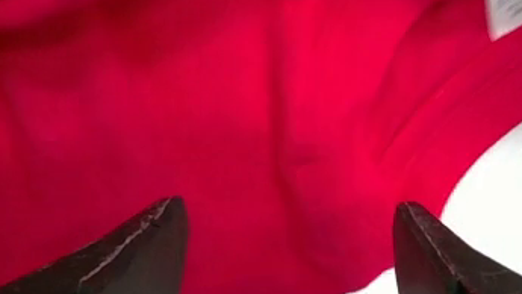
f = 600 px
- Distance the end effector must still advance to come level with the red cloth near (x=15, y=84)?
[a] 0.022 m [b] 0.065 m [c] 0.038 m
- c
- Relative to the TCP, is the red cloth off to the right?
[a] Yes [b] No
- b
